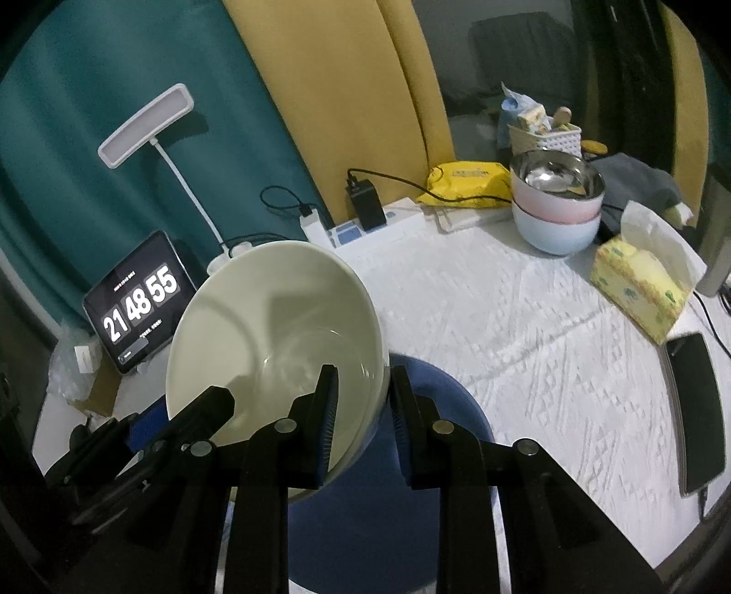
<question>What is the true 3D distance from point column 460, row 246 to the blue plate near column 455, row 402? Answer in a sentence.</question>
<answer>Measured in 3D, the distance from point column 460, row 246 to the blue plate near column 455, row 402 is 25.9 cm.</answer>
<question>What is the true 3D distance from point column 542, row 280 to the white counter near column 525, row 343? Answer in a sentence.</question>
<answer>Measured in 3D, the distance from point column 542, row 280 to the white counter near column 525, row 343 is 8.9 cm.</answer>
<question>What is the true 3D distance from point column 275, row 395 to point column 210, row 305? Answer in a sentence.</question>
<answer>Measured in 3D, the distance from point column 275, row 395 to point column 210, row 305 is 6.7 cm.</answer>
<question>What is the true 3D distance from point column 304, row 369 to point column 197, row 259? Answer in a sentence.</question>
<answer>Measured in 3D, the distance from point column 304, row 369 to point column 197, row 259 is 44.8 cm.</answer>
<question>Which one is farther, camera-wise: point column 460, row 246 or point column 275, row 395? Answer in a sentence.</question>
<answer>In terms of distance to the camera, between point column 460, row 246 and point column 275, row 395 the larger belongs to point column 460, row 246.</answer>
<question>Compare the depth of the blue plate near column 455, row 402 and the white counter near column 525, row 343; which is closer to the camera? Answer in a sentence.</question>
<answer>Weighing the blue plate near column 455, row 402 against the white counter near column 525, row 343 for camera distance, the nearer is the blue plate.</answer>
